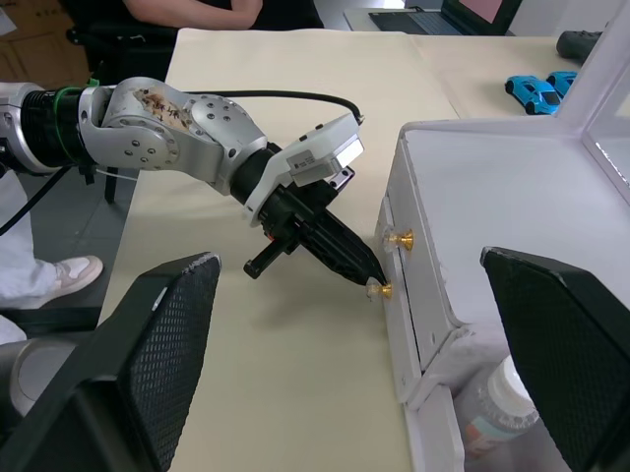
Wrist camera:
- Distance of the spot at pixel (234, 160) from camera < 60 cm? Reply YES or NO.
- YES
- In this image, which is closer: the spot at pixel (409, 320) or the spot at pixel (460, 78)? Answer in a sentence.
- In this photo, of the spot at pixel (409, 320) and the spot at pixel (460, 78), the one closer to the camera is the spot at pixel (409, 320).
- how far away is the spot at pixel (239, 187) from the camera in this shot
[centimetres] Answer in a sentence.
- The range from the camera to the spot at pixel (239, 187) is 28.6 cm.
- what is distance of the spot at pixel (601, 112) to the camera
[centimetres] Answer in a sentence.
- Along the camera's viewing axis, the spot at pixel (601, 112) is 24.4 cm out.
- How far into the scene is the spot at pixel (118, 116), counting from the camera, in centimetres? Answer in a sentence.
- The spot at pixel (118, 116) appears at a camera distance of 26.3 cm.
- Work out how far the spot at pixel (234, 160) is from the spot at pixel (239, 187). [centimetres] Reply in plain English.
- Straight-line distance, the spot at pixel (234, 160) to the spot at pixel (239, 187): 2.0 cm.
- How far is the spot at pixel (62, 279) away from the spot at pixel (409, 320), in centimetres? Answer in a sentence.
- The estimated distance from the spot at pixel (409, 320) to the spot at pixel (62, 279) is 115.1 cm.
- What's the length of the vector from the spot at pixel (118, 116) to the spot at pixel (460, 78), in centimetres? Answer in a sentence.
- In the real scene, the spot at pixel (118, 116) and the spot at pixel (460, 78) are separated by 51.8 cm, point to point.
